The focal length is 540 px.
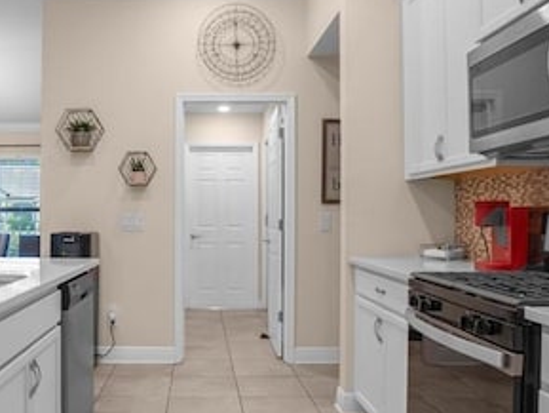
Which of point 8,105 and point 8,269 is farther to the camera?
point 8,105

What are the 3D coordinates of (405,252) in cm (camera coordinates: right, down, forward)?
(70, 25, 317)

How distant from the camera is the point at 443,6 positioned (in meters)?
2.71

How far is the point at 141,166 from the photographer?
157 inches

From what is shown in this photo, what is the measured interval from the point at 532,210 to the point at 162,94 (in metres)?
2.67

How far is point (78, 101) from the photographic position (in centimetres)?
395

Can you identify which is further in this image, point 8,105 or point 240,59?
point 8,105

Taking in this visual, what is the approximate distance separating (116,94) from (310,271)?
1.99 meters

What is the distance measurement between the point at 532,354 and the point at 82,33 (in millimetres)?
3681

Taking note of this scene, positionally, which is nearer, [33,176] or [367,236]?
[367,236]

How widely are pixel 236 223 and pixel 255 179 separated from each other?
1.91 ft

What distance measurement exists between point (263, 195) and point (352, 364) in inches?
144

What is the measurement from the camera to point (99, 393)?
3272 mm

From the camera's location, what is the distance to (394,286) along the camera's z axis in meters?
2.51

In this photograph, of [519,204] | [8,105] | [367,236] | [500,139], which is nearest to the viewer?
[500,139]

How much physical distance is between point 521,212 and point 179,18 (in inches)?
112

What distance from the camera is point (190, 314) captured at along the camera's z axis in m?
6.09

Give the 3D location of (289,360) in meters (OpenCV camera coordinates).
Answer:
(0.09, 1.15, 4.13)

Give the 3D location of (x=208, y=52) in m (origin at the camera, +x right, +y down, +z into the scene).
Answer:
(-0.53, -1.17, 4.10)

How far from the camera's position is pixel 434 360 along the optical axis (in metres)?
1.98

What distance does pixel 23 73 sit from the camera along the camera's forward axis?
6775mm

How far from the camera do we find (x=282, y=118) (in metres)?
4.38

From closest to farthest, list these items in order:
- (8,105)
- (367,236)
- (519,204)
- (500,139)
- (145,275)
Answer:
(500,139)
(519,204)
(367,236)
(145,275)
(8,105)
